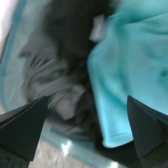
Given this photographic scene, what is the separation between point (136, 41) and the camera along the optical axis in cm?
18.9

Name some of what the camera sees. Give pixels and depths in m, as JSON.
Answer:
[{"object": "teal t-shirt", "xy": [141, 63], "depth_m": 0.192}, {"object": "pale neck tag", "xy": [97, 28], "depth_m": 0.186}]

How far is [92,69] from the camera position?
19.1cm

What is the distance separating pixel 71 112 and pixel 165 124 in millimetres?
190

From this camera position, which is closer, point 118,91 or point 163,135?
point 163,135

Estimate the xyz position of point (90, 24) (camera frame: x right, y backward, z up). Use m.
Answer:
(0.008, -0.187, 0.080)

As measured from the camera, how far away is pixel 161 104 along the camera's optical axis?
20.2cm

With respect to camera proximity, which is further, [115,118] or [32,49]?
[32,49]

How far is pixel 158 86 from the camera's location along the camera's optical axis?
0.656 feet

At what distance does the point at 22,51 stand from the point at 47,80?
64 mm

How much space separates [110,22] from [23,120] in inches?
6.35

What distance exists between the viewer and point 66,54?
0.223 m

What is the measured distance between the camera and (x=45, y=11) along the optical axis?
0.222 meters

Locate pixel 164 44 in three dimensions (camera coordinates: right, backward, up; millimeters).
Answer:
(114, -188, 57)

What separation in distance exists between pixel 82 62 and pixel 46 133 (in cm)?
13.6

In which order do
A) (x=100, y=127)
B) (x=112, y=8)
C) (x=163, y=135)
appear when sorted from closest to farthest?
(x=163, y=135) < (x=112, y=8) < (x=100, y=127)

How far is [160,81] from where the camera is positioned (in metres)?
0.201

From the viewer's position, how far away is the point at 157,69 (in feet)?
0.641
